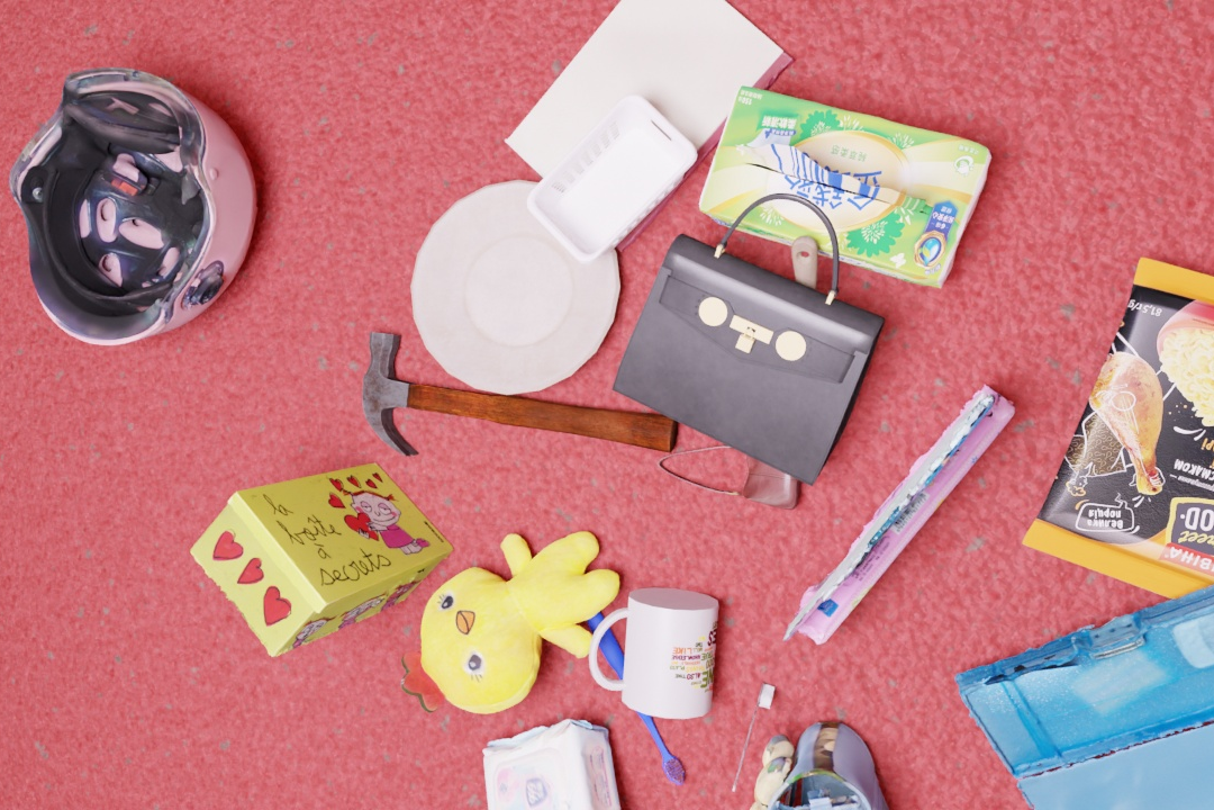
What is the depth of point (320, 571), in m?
0.856
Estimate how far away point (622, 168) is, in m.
0.833
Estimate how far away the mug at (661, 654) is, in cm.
86.1
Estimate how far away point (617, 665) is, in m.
0.897
